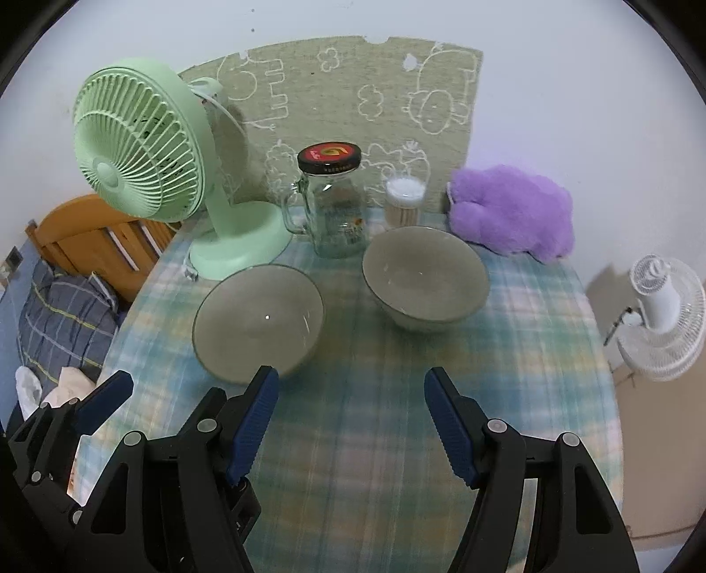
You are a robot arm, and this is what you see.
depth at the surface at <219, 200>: 0.325 meters
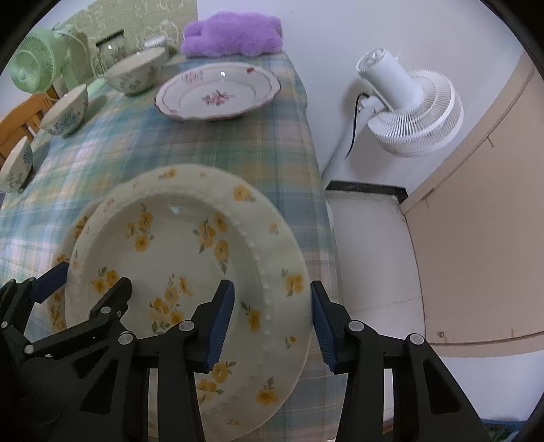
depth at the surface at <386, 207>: 1.079 meters
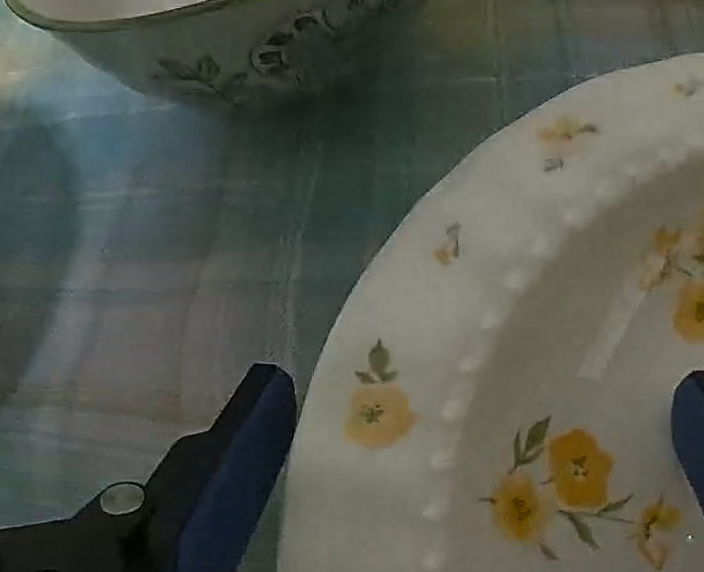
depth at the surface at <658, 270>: 0.116 meters
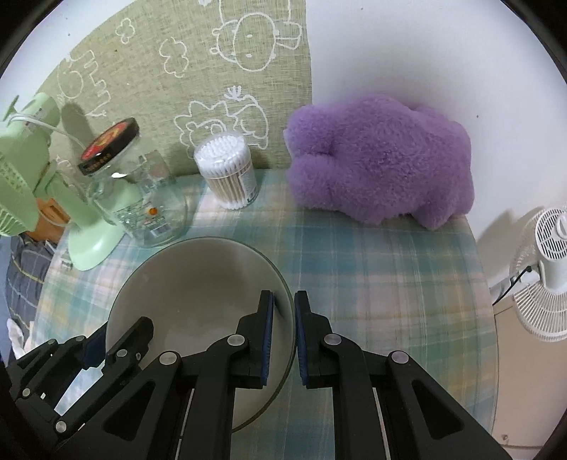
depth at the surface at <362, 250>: 0.206 meters
